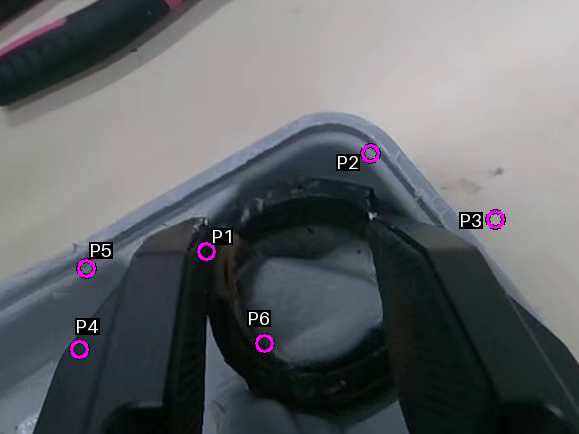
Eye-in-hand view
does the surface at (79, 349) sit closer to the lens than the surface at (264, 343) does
yes

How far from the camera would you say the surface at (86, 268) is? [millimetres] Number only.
114

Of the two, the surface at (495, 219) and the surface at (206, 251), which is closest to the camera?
surface at (206, 251)

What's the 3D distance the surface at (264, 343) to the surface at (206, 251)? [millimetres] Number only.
24

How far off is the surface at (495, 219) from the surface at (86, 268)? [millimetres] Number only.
90

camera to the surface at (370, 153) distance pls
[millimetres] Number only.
118

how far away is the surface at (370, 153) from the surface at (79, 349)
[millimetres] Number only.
74

